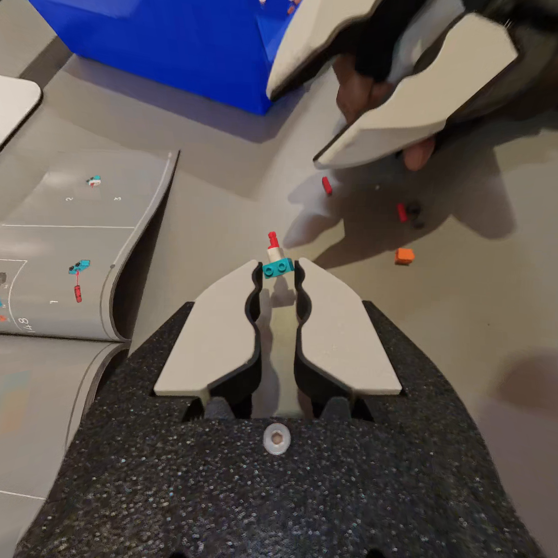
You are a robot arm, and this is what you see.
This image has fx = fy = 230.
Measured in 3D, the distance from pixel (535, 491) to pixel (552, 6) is 227 mm.
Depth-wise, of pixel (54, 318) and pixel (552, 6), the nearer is pixel (552, 6).
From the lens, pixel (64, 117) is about 249 mm away.
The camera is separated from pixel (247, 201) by 199 mm.
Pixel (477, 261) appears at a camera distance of 167 mm.
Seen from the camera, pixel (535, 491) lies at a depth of 126 mm.
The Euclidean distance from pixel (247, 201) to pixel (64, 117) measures 234 mm.
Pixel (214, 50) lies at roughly 185 mm from the camera.
